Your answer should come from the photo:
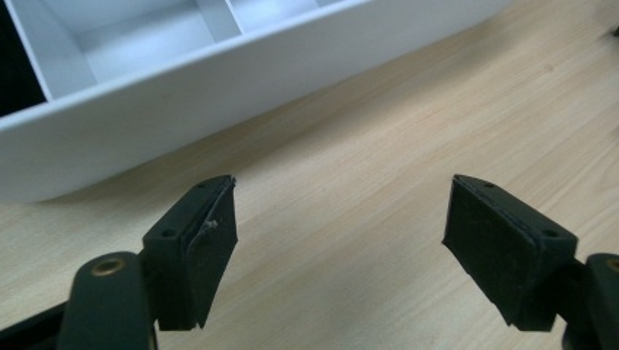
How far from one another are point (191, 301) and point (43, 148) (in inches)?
2.38

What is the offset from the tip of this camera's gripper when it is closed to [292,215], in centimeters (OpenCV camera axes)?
(-1.8, 1.2, 4.5)

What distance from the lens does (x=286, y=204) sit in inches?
6.24

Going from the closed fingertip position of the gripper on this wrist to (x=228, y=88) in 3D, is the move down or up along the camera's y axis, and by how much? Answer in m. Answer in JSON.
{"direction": "up", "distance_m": 0.036}

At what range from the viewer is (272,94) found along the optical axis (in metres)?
0.134

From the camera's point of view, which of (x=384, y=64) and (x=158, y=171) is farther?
(x=384, y=64)

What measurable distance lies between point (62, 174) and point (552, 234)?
14.7 centimetres

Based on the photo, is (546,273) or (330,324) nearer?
(546,273)

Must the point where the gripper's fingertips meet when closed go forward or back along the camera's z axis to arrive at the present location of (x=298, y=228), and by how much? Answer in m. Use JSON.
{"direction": "forward", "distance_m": 0.044}

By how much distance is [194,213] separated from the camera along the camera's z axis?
76 mm

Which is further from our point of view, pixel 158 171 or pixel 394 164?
pixel 394 164

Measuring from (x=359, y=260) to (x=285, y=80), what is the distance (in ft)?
0.311

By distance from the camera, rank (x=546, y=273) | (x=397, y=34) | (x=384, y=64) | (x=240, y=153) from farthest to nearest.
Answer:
1. (x=384, y=64)
2. (x=240, y=153)
3. (x=397, y=34)
4. (x=546, y=273)

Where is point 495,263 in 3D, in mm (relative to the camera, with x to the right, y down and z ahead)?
(46, 22, 78)

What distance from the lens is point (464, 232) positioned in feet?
0.294

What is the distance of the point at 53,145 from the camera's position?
0.283 ft

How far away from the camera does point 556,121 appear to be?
202mm

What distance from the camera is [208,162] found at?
0.507 feet

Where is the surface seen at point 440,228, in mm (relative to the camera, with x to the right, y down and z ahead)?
(71, 29, 173)

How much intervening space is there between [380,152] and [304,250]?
0.218ft

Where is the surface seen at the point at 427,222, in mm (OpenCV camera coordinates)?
(64, 26, 172)

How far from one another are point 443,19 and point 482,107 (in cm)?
6.9

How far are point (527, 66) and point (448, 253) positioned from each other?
0.448 ft

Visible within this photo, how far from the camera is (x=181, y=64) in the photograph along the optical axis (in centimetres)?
7.7

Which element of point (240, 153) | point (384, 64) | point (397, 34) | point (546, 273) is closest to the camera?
point (546, 273)

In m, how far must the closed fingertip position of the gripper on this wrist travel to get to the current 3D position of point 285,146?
0.059

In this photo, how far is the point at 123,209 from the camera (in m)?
0.143
